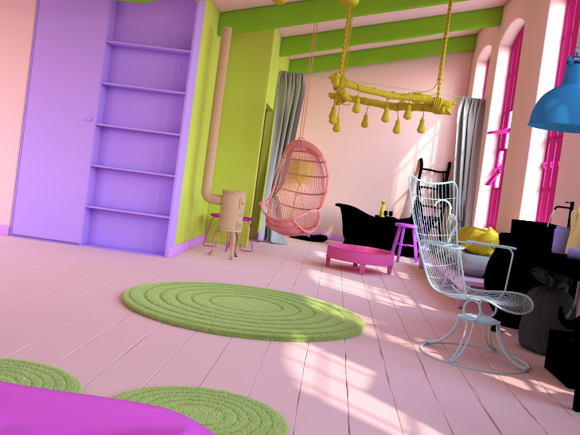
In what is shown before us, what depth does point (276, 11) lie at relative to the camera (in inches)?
353

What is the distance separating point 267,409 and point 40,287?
2.87 meters

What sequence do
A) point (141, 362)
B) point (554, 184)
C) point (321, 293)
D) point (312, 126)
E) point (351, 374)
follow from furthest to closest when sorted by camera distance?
point (312, 126) → point (554, 184) → point (321, 293) → point (351, 374) → point (141, 362)

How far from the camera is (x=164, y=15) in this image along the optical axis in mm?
8085

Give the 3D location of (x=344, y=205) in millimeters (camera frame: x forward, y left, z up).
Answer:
(12010, -922, 205)

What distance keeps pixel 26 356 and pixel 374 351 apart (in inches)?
88.6

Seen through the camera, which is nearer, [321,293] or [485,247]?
[321,293]

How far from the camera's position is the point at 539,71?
822cm

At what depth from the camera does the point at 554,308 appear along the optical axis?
213 inches

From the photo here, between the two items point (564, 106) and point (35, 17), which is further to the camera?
point (35, 17)

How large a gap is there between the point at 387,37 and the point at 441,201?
11.2 feet

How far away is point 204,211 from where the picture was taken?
989 centimetres

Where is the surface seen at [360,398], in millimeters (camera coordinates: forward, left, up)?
(3713, -370, -947)

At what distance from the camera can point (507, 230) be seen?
875cm

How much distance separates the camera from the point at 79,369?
3.59 m

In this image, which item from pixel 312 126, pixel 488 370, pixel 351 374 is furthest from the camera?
pixel 312 126

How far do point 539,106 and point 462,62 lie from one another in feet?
27.8

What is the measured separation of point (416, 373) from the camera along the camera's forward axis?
4.38m

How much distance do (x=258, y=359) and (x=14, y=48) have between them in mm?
5530

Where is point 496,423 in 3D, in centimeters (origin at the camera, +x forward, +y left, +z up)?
(360, -104, -104)

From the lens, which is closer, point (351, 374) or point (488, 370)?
point (351, 374)

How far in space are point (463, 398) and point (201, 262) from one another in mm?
4496

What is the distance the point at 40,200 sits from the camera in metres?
8.03
